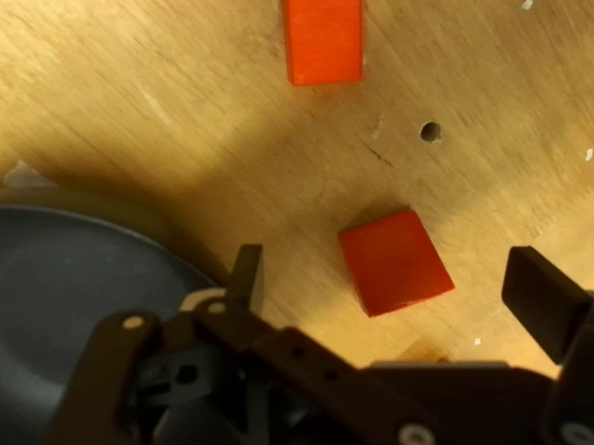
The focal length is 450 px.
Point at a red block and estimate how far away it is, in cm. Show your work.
Location: (399, 272)
Opposite edges: (352, 277), (434, 248)
Size in the image = sqrt((434 - 352)^2 + (277 - 248)^2) = 87 px
True size ≈ 4.0 cm
Distance from the camera = focal length * true size / size in the image = 450 * 4.0 / 87 = 20.7 cm
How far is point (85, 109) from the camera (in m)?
0.183
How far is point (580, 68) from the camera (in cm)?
20.8
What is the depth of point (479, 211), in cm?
23.1
